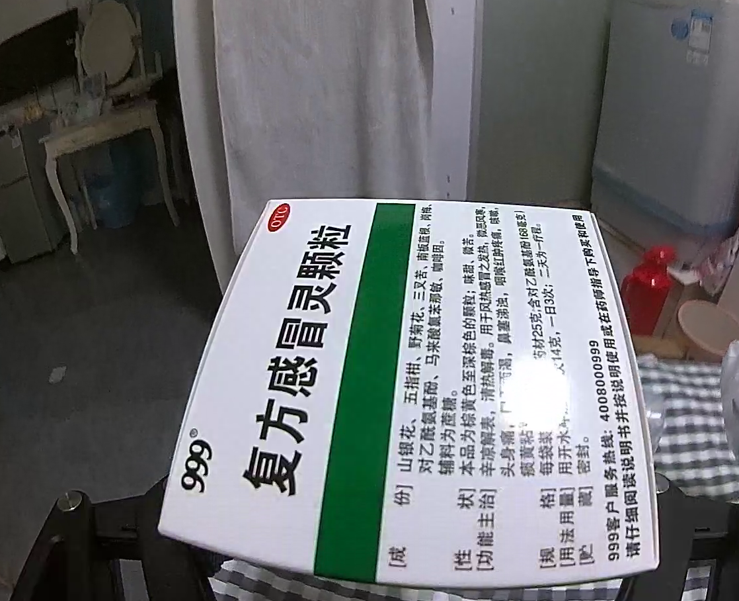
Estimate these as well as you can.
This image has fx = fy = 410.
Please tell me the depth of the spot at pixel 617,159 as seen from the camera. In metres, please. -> roughly 1.025 m
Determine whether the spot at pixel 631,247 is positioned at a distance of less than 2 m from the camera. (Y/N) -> Y
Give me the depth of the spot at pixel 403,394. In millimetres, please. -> roughly 64 mm
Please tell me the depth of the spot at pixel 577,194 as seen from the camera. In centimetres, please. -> roughly 125.5 cm
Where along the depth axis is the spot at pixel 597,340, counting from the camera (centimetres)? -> roughly 6.4 cm
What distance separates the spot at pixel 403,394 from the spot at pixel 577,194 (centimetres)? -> roughly 144.0 cm
